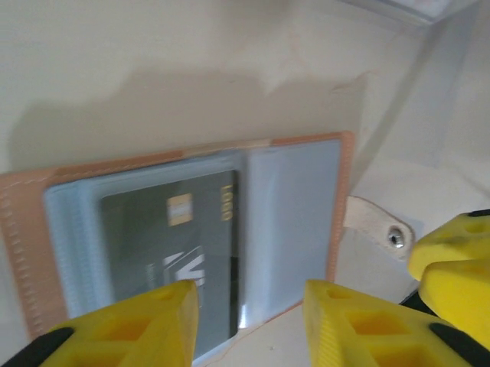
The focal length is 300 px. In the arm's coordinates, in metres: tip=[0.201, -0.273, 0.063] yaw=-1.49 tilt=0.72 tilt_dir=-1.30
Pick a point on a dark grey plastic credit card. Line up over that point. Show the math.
Dark grey plastic credit card: at (168, 245)
Where the gripper would land: (194, 252)
Offset right in the image: about -0.011 m
Offset up in the image: about 0.006 m
Image right, in the arm's axes = (cos(yaw), sin(yaw)) = (cos(-1.49), sin(-1.49)) = (0.081, -0.997)
Image up, in the arm's axes = (-sin(yaw), cos(yaw)) = (0.997, 0.081)
Move = offset right * image right + offset up * image up = -0.011 * (0.081, -0.997) + 0.006 * (0.997, 0.081) = (0.005, 0.011) m
Target = tip + move = (0.201, -0.273) + (0.005, 0.011) = (0.206, -0.262) m
Distance to move = sqrt(0.005^2 + 0.011^2) = 0.012 m
Lined up before the move (within 0.02 m)? 0.012 < 0.02, so yes
